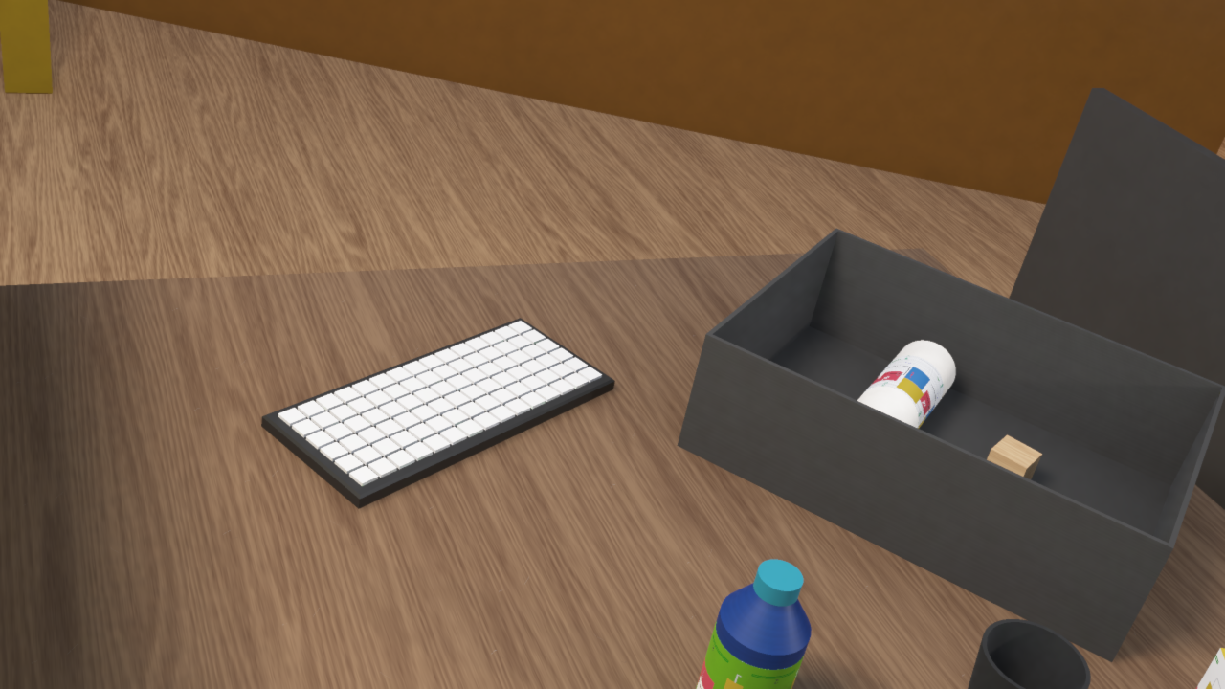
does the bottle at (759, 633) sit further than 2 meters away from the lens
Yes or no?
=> no
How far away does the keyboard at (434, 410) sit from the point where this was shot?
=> 1.11 meters
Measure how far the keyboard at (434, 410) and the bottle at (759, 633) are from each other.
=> 0.40 meters
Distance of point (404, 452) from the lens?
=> 1.05 meters
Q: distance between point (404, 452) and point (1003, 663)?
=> 0.49 meters
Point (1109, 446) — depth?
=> 1.26 meters
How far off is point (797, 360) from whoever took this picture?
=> 1.32 meters
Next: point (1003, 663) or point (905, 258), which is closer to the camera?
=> point (1003, 663)
